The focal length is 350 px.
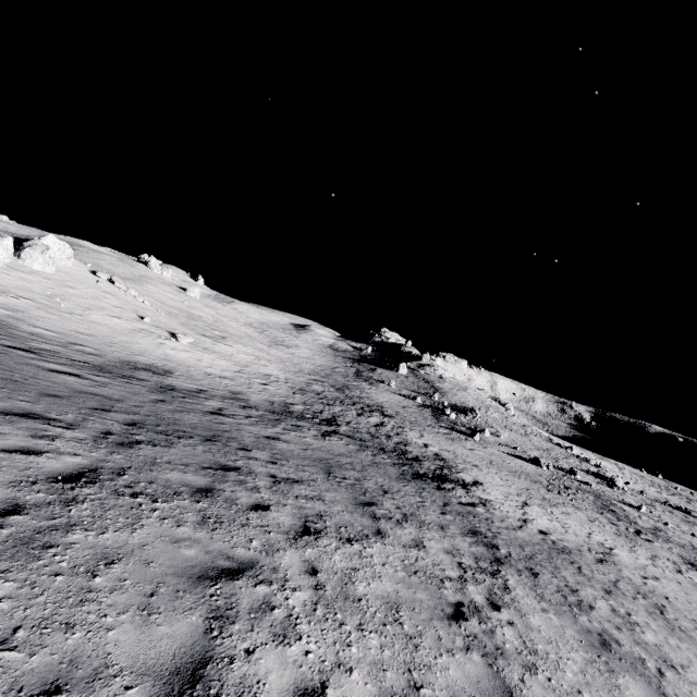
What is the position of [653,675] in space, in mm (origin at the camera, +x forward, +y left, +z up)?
(6832, -5989, -6416)

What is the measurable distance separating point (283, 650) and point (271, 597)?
2.69ft

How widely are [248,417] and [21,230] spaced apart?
2840 inches

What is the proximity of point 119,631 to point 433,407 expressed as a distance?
196 feet

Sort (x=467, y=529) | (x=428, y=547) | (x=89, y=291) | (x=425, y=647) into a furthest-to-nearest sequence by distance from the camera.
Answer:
(x=89, y=291), (x=467, y=529), (x=428, y=547), (x=425, y=647)

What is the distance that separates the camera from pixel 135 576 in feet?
13.1

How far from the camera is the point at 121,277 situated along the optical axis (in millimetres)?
55250

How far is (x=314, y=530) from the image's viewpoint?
7.06 meters

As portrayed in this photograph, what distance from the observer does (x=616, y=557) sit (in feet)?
52.1

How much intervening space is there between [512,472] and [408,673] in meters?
30.0

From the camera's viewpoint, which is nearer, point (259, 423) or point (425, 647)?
point (425, 647)

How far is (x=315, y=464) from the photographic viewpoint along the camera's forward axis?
40.9 ft

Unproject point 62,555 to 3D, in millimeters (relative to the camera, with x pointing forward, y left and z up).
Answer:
(3895, 3195, -2318)

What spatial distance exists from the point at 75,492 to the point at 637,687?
32.9 ft

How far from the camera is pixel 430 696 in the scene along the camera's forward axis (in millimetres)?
4059

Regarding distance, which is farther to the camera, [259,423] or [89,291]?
[89,291]

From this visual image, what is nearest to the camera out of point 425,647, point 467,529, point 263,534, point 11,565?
point 11,565

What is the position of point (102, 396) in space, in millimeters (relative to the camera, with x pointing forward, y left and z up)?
(11242, 7922, -1563)

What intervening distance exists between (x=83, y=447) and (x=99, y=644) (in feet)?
16.1

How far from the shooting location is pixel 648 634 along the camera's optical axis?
28.7ft

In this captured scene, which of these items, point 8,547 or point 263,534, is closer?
point 8,547

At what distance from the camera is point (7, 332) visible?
15805 millimetres

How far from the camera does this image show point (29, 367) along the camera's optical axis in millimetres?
11562
